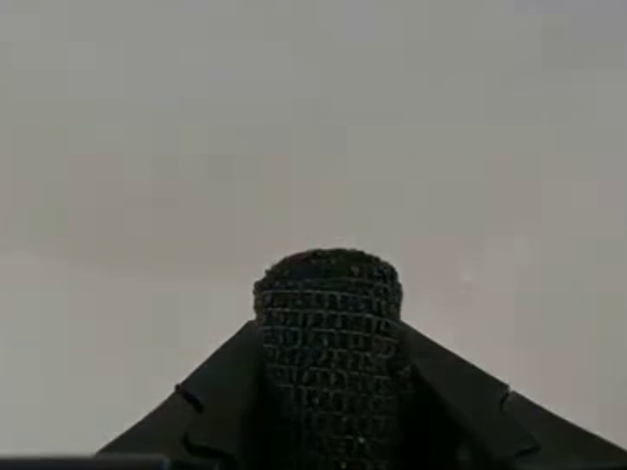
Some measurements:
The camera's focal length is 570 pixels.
Depth-wise, which is further back, the spot at pixel x=175, y=265 or the black knit roll at x=328, y=366?

Of the spot at pixel x=175, y=265 and the black knit roll at x=328, y=366, the one with the larger depth is the spot at pixel x=175, y=265.

How far is the spot at pixel x=269, y=324 beyond the spot at pixel x=490, y=439 as seen from the camera (centimeters)? Roughly is fine.

Behind the spot at pixel x=490, y=439, at a greater camera distance, sits the spot at pixel x=269, y=324, by 3 cm.

Could you estimate how far the spot at pixel x=288, y=270 is from the camera (centimeters)? Roughly is fine.

Relative to the camera, the spot at pixel x=288, y=270 sits at a depth of 9 cm.

Range to the spot at pixel x=429, y=382 (centimeters)? Roughly is fine.

From the viewpoint of this photo, the spot at pixel x=429, y=382 is 8 cm away.

